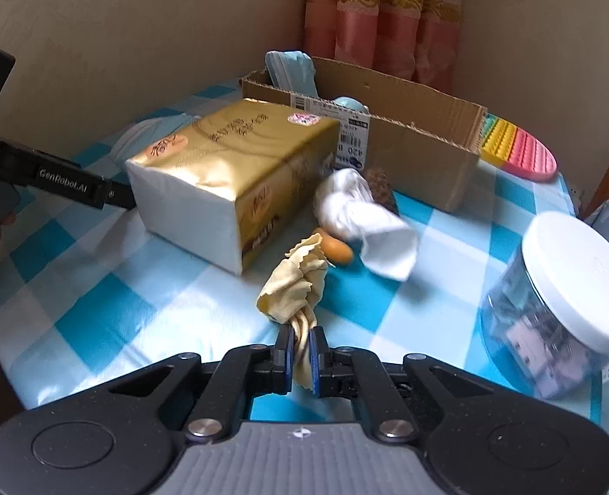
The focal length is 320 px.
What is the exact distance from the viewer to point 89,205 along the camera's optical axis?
0.566ft

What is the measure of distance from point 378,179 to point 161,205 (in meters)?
0.148

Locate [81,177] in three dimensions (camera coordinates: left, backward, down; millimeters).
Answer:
(138, -163, -45)

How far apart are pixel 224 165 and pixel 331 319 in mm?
108

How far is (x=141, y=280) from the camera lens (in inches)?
7.49

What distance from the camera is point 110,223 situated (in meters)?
0.227

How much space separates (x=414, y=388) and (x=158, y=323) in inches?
5.79

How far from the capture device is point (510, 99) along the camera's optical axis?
33.51 inches

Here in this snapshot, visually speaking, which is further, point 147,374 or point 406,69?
point 406,69

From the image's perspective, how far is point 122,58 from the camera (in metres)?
0.310

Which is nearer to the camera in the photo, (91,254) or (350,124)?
(91,254)

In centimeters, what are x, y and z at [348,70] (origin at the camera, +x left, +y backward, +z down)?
(-5.3, -34.9, -21.4)

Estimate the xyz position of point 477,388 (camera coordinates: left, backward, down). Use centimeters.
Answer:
(-4.5, -6.9, 3.6)

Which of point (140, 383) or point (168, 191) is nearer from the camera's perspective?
point (140, 383)

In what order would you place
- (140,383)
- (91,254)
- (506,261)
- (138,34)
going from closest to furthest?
(140,383) < (91,254) < (506,261) < (138,34)

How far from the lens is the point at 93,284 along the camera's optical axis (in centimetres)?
18.4

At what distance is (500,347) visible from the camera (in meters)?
0.162

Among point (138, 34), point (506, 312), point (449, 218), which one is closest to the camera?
point (506, 312)

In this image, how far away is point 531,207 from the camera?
295mm

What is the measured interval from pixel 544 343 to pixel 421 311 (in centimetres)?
8.1

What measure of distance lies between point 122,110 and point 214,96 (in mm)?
142

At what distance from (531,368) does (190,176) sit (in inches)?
8.81

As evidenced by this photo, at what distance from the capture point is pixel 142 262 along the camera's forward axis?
20.1 centimetres
